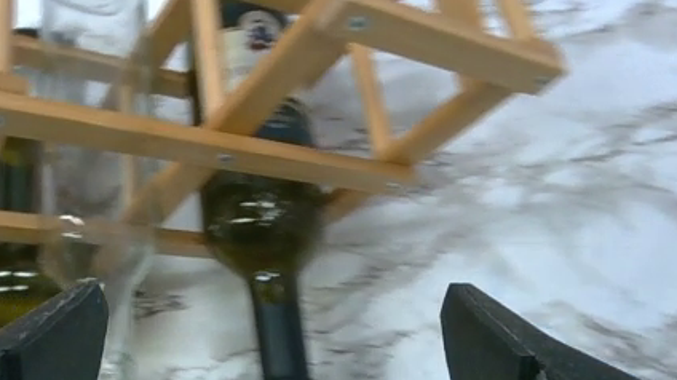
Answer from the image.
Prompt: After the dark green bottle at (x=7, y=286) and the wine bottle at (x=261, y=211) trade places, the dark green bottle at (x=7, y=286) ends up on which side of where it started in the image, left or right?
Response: right

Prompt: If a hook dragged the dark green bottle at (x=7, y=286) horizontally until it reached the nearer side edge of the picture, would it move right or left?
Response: left

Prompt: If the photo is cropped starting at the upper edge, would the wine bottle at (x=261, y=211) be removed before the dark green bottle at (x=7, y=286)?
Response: yes

